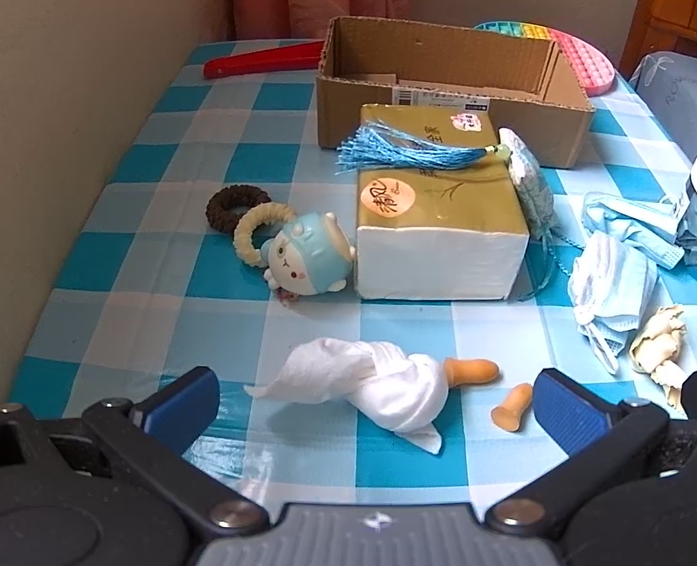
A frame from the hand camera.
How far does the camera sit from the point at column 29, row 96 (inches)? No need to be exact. Depth: 10 in.
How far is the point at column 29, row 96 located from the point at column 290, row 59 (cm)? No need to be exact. About 31 cm apart.
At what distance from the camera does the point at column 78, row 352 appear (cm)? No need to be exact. About 27 cm.
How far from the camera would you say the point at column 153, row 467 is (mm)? Estimated at 73 mm.
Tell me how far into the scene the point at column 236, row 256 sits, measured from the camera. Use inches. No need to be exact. 12 in.
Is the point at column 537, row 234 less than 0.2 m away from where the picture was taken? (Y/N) N
